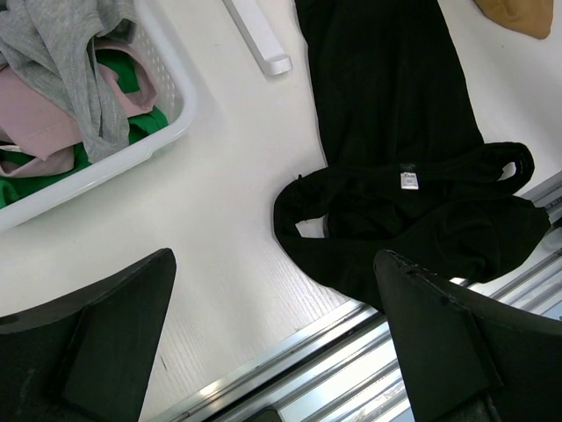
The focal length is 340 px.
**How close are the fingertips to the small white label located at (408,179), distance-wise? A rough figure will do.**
The small white label located at (408,179) is 279mm away.

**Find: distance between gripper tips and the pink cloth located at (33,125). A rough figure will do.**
277mm in a straight line.

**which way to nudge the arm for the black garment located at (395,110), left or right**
Going by the photo, right.

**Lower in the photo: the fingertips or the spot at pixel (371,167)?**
In the photo, the fingertips appear lower than the spot at pixel (371,167).

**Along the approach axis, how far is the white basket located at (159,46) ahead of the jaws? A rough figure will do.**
233mm ahead.

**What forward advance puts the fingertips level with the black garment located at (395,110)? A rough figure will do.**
Still 276mm.

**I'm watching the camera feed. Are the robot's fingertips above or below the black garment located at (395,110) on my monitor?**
The robot's fingertips appear below the black garment located at (395,110) in the photo.

